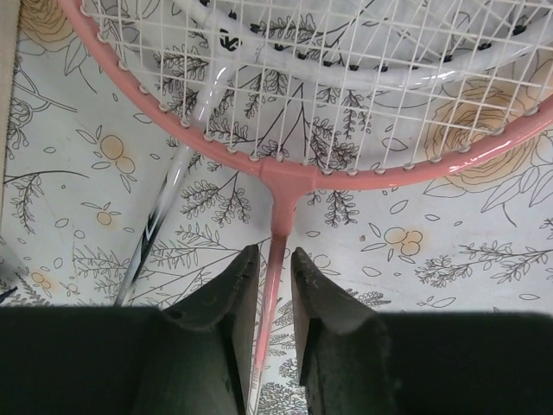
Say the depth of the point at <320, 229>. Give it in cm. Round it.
16 cm
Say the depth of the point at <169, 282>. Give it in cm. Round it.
19 cm
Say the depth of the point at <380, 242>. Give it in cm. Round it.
15 cm
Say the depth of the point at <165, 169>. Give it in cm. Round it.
16 cm
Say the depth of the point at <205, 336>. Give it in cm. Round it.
5 cm
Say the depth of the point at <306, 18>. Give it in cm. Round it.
12 cm
